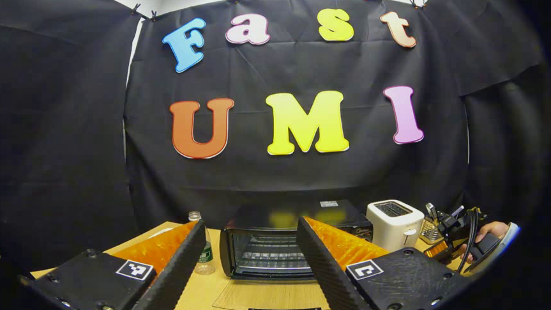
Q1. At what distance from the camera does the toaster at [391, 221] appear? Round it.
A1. 43 cm

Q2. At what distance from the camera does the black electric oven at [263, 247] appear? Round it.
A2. 54 cm

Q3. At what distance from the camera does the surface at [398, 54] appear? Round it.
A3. 79 cm

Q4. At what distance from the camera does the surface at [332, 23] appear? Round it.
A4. 85 cm

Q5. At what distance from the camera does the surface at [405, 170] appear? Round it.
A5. 75 cm

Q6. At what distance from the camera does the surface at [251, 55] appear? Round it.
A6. 85 cm

